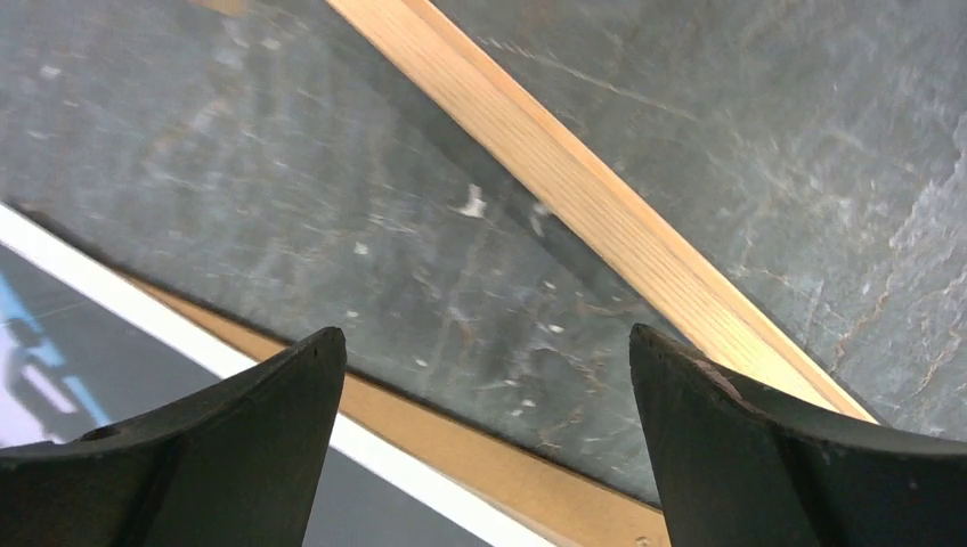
gripper has to go right for the white strip at (55,256)? Return JSON. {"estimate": false}
How far does the hand need to go straight ahead to be even with the white strip at (55,256), in mm? Roughly is fine. Return JSON. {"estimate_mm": 62}
